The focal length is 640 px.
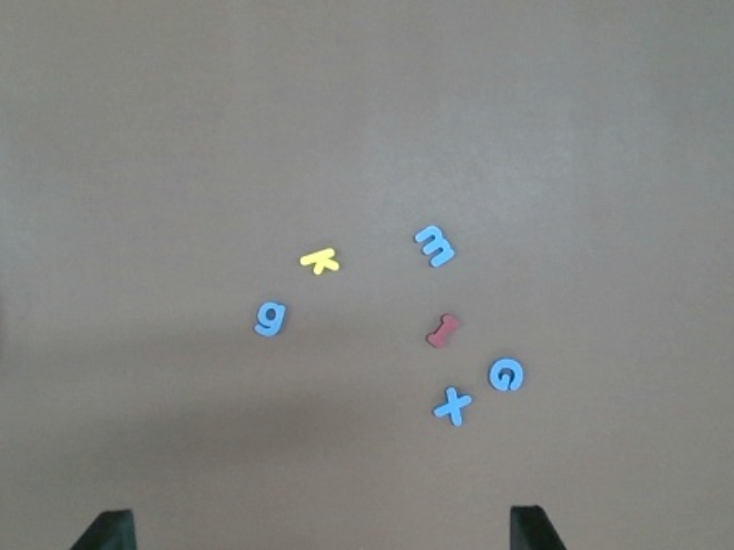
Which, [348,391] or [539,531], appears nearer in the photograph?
[539,531]

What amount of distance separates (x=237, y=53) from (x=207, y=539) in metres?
0.471

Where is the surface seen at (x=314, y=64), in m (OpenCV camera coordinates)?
(-0.049, -0.196, 0.595)

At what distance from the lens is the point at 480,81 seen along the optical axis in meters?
0.594

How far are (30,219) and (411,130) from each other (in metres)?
0.373

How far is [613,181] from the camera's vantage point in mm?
597

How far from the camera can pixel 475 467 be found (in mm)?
613

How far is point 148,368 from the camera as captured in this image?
2.010 feet

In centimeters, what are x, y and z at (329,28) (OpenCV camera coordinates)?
(-3.5, -22.9, 59.3)

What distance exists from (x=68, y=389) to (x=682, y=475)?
60.4 centimetres

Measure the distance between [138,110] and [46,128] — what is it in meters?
0.090

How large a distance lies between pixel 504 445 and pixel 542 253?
189 millimetres

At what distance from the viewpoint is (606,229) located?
599mm

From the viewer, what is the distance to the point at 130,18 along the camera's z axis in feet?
1.952

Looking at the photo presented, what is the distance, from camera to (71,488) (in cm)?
62.0

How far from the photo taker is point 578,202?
1.963 ft

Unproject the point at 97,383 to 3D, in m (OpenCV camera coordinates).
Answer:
(-0.262, 0.106, 0.614)

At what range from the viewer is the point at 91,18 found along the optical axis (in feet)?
1.953

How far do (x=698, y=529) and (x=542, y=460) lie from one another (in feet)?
0.555

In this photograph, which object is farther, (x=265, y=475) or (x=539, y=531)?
(x=265, y=475)
